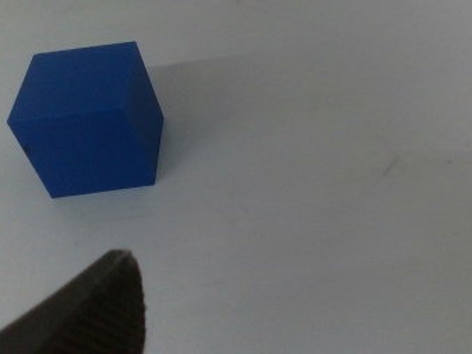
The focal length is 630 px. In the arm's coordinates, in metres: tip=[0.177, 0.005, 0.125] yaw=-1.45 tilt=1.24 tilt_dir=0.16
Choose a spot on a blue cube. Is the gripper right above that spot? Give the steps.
Blue cube: pixel (88, 121)
Going straight down, the gripper lands: below the picture
Gap right in the picture: about -0.109 m
Gap up in the picture: about 0.142 m
Picture right, in the arm's axes = (cos(yaw), sin(yaw)) = (cos(-1.45), sin(-1.45)) = (0.121, -0.993)
Picture up, in the arm's axes = (-sin(yaw), cos(yaw)) = (0.993, 0.121)
Move = gap right * picture right + gap up * picture up = -0.109 * (0.121, -0.993) + 0.142 * (0.993, 0.121) = (0.128, 0.125) m
Goal = tip + move = (0.177, 0.005) + (0.128, 0.125) = (0.305, 0.130) m
Distance to move = sqrt(0.128^2 + 0.125^2) = 0.179 m
Lined up (within 0.02 m)? 0.179 >= 0.02, so no
